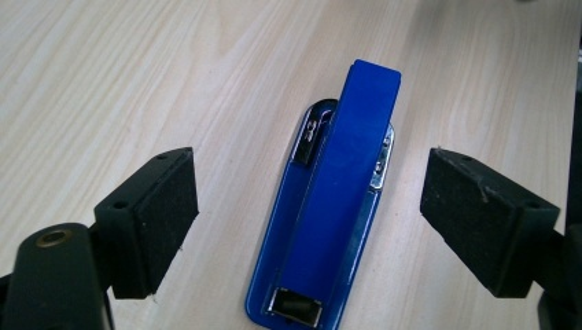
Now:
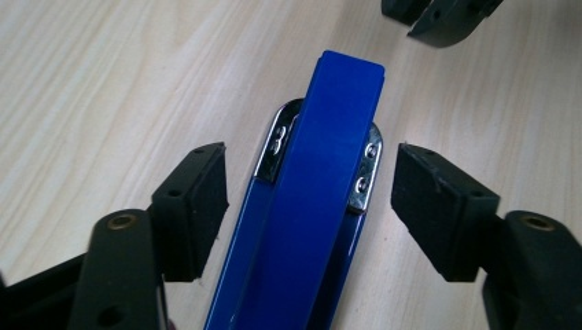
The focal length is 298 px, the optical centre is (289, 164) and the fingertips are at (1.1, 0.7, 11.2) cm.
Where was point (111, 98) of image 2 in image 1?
[167, 96]
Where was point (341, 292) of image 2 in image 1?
[359, 262]
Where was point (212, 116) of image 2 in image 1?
[252, 112]
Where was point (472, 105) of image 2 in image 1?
[466, 108]
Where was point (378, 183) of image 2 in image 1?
[391, 168]
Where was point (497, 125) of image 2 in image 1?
[486, 126]
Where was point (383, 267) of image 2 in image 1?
[395, 237]
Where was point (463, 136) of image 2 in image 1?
[458, 134]
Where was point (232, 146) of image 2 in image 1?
[269, 136]
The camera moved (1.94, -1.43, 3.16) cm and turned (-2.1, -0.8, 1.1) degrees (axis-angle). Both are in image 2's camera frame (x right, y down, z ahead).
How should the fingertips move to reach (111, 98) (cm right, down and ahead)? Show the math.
Match in image 1: (167, 96)
Lens distortion: small
Corrected for the turn = (167, 96) rotated by (2.1, 0.8, -1.1) degrees = (169, 87)
Disparity in x = 169 − 111 = 58 px
Pixels from centre = 169 − 289 = -120 px
Depth = (focal length × move right − pixels from centre × move ahead) / disparity = (298 × 1.94 − (-120) × 3.16) / 58 = (578.12 − (-379.2)) / 58 = 957.32 / 58 = 16.5 cm
Right of the camera = (x − centre x) × depth / focal length = (111 − 289) × 16.5 / 298 = -9.9 cm
Down from the camera = (y − centre y) × depth / focal length = (98 − 164) × 16.5 / 298 = -3.7 cm
From the fingertips = (right, down, depth) − fingertips = (-9.9, -3.7, 16.5) − (1.1, 0.7, 11.2) = (-11.0, -4.4, 5.3) cm
Between the fingers? no
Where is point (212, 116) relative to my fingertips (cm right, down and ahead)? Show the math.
Match in image 1: (252, 112)
Lens distortion: small
Corrected for the turn = (252, 112) rotated by (2.1, 0.8, -1.1) degrees = (255, 101)
Disparity in x = 255 − 212 = 43 px
Pixels from centre = 255 − 289 = -34 px
Depth = (focal length × move right − pixels from centre × move ahead) / disparity = (298 × 1.94 − (-34) × 3.16) / 43 = (578.12 − (-107.44)) / 43 = 685.56 / 43 = 15.9 cm
Right of the camera = (x − centre x) × depth / focal length = (212 − 289) × 15.9 / 298 = -4.1 cm
Down from the camera = (y − centre y) × depth / focal length = (116 − 164) × 15.9 / 298 = -2.6 cm
From the fingertips = (right, down, depth) − fingertips = (-4.1, -2.6, 15.9) − (1.1, 0.7, 11.2) = (-5.2, -3.3, 4.7) cm
Between the fingers? no
